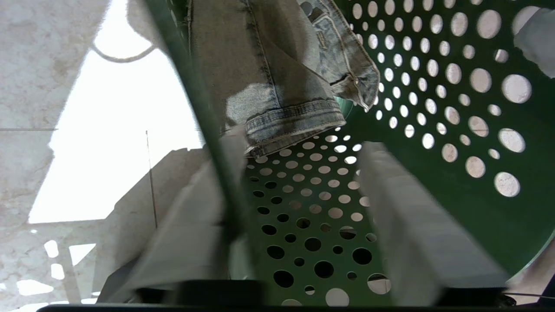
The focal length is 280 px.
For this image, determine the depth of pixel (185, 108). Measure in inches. 13.8 inches
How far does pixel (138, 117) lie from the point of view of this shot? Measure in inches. 13.6 inches
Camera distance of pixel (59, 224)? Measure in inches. 15.3 inches
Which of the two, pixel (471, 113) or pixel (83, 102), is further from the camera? pixel (83, 102)
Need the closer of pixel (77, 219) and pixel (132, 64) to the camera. pixel (132, 64)
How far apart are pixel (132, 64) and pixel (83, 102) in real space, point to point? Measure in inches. 3.0 inches
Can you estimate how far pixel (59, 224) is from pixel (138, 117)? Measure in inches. 7.8 inches
